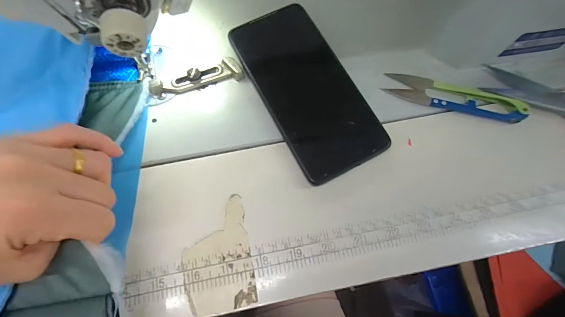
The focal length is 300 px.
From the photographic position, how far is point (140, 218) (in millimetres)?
236

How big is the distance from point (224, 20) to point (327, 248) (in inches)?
9.15

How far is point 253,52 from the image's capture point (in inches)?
10.55

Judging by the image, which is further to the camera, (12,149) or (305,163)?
(305,163)

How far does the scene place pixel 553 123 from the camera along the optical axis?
264 mm

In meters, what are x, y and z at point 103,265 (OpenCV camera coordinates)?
(-0.108, 0.065, 0.181)

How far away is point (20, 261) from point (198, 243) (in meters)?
0.106

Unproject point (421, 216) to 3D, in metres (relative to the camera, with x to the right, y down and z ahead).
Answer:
(0.111, 0.046, 0.240)

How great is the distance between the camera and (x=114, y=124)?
240 mm

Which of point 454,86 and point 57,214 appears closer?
point 57,214

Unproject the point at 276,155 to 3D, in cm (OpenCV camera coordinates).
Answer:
(-0.5, -0.3, 25.3)

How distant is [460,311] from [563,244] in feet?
0.549

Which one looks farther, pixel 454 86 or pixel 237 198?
pixel 454 86

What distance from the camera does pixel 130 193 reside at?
24.1cm

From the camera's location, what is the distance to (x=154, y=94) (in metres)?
0.266

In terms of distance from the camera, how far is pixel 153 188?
0.244m

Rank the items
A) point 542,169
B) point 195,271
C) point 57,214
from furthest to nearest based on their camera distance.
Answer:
point 542,169 → point 195,271 → point 57,214

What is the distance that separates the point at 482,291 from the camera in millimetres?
437

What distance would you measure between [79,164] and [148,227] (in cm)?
7.3

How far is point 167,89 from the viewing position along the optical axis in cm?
26.6

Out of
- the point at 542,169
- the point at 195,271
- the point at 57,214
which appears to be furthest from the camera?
the point at 542,169

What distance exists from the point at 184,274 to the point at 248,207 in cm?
6.8

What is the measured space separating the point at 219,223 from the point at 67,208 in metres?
0.105
